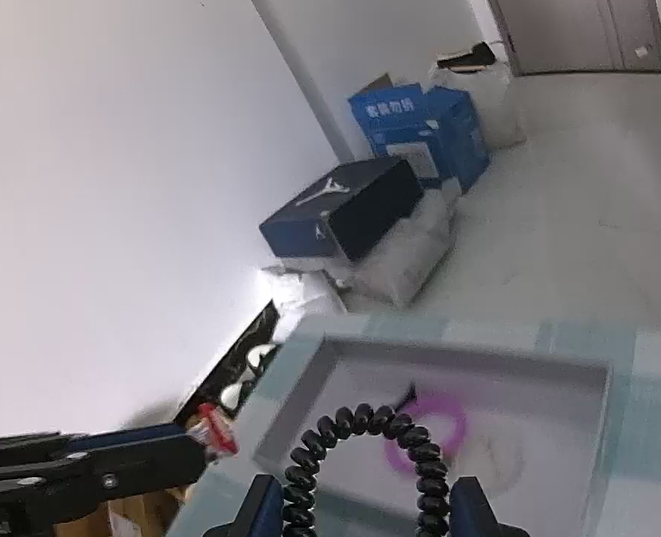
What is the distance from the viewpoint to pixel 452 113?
1272 mm

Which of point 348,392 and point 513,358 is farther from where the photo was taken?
point 348,392

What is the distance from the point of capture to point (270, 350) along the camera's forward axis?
1046 millimetres

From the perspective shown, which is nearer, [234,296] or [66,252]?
[66,252]

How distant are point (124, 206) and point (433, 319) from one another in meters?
0.814

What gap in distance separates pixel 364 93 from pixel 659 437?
50.39 inches

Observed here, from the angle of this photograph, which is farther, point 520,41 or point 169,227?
point 520,41

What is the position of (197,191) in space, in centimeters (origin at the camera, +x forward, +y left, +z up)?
(105.7, 31.8, 19.4)

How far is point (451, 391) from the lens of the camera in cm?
26.4

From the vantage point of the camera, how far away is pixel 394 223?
1111 mm

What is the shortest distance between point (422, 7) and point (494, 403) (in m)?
1.906

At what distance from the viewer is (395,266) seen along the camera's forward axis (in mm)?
1016

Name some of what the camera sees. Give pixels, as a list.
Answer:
- black coil bracelet (364, 507)

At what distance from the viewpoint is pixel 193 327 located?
3.474ft

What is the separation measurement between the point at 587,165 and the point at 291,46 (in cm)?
94.6

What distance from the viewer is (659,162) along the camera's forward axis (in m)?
1.086

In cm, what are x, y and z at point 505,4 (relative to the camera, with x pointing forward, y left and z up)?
(195.1, -83.7, 142.2)

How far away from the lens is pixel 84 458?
0.123 m
